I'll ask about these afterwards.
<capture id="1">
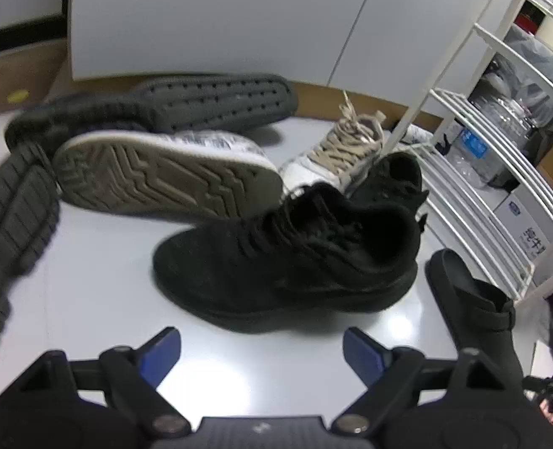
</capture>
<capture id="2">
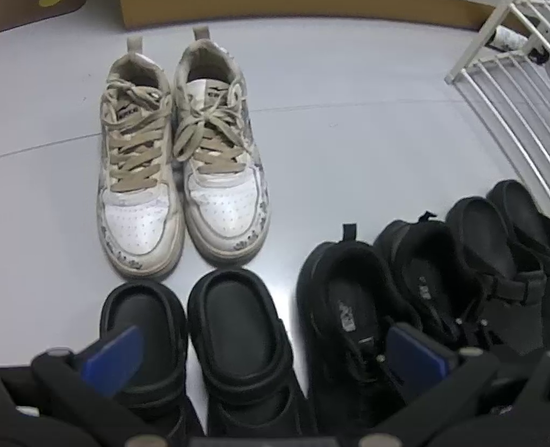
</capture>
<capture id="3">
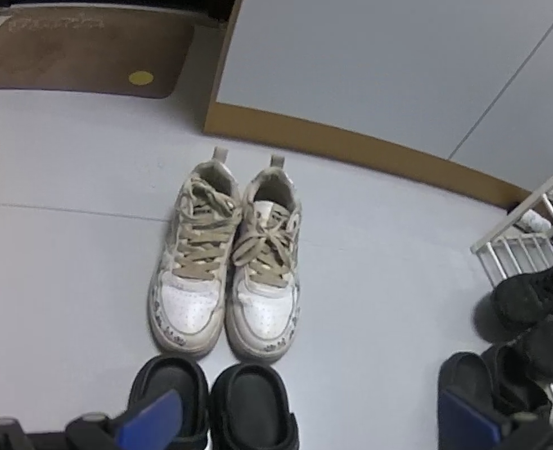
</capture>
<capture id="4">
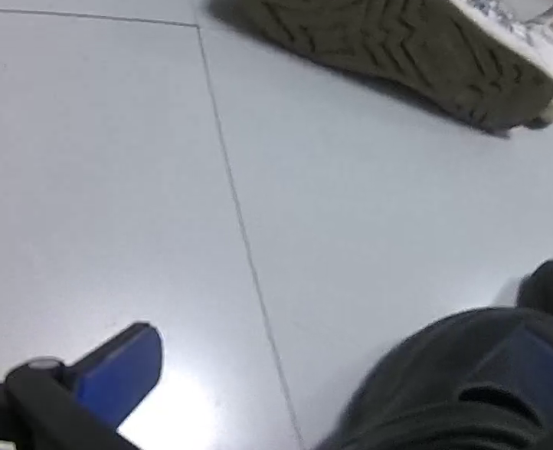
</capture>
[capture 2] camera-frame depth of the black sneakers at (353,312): 0.435 m
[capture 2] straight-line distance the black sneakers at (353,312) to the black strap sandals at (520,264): 0.263 m
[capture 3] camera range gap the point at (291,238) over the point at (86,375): 0.104 m
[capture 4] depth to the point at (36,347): 0.252 m
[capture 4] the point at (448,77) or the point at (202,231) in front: the point at (202,231)
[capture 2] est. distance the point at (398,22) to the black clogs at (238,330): 0.672 m
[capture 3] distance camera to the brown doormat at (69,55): 0.851 m
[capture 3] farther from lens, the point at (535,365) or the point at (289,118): the point at (289,118)
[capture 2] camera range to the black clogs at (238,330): 0.393 m
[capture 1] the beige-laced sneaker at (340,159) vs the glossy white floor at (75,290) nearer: the glossy white floor
